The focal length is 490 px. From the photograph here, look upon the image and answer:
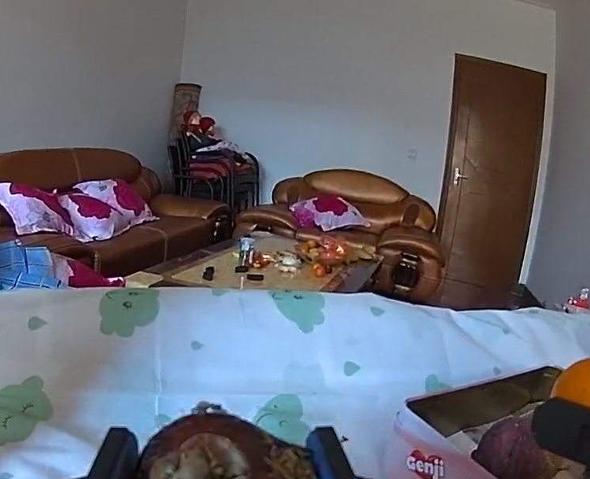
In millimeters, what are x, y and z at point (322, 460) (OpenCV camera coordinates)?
(7, 49, 101)

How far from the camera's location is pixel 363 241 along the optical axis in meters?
3.40

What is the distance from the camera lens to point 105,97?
11.471 feet

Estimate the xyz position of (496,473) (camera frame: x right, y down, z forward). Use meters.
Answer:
(0.124, 0.130, 0.242)

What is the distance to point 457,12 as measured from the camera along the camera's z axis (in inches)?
159.43

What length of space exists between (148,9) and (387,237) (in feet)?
9.43

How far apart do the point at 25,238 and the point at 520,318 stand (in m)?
2.02

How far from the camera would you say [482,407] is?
32.9 cm

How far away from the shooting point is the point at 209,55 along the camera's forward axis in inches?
179.28

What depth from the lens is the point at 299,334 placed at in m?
0.36

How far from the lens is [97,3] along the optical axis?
10.603ft

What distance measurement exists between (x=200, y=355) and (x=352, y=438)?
0.400 feet

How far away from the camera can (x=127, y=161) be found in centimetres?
350.3

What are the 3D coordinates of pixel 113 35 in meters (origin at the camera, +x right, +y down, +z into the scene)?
(-1.391, -1.726, 3.493)

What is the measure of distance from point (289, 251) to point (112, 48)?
2.46 m

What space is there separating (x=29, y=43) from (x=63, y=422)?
3.19 metres

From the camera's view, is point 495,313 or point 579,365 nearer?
point 579,365

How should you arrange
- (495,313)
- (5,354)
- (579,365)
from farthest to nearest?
(495,313), (5,354), (579,365)

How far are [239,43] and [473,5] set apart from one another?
2303 millimetres

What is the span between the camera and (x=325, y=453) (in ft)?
0.33

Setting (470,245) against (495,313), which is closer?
(495,313)

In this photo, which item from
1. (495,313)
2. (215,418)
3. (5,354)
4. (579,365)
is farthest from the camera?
(495,313)

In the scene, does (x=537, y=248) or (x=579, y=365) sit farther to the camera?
(x=537, y=248)
